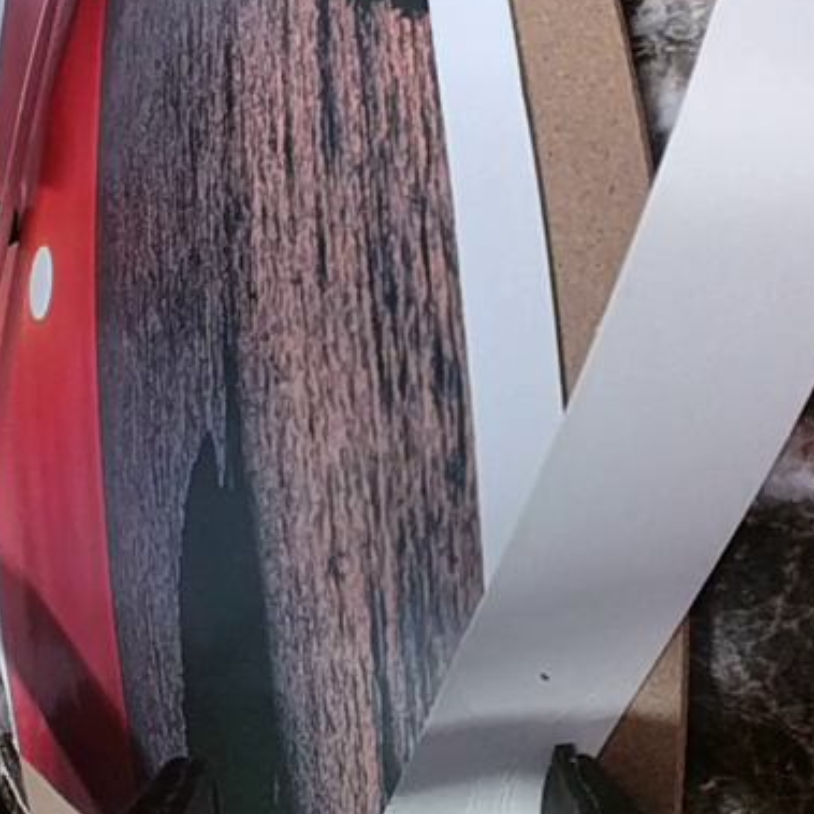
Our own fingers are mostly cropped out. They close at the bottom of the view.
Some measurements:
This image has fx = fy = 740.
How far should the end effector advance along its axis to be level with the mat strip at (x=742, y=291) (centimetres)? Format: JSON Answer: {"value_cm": 1.8}
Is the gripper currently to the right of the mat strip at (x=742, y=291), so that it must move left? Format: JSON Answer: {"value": false}
